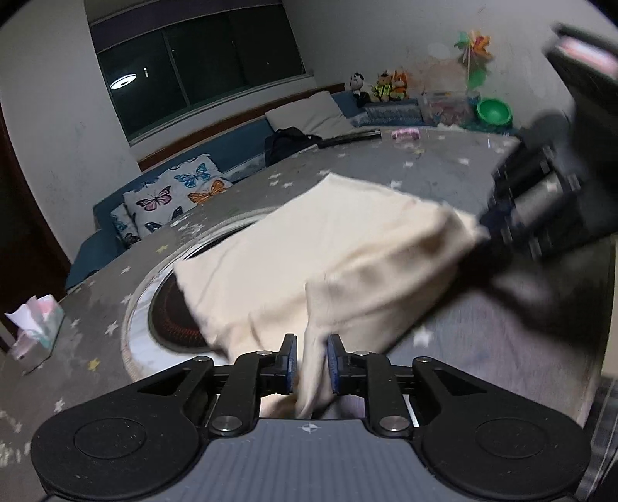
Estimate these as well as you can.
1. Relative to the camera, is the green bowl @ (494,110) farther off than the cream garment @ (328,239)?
yes
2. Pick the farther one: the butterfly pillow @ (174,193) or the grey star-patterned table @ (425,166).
the butterfly pillow
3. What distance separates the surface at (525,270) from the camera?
It's roughly 19.5 centimeters from the lens.
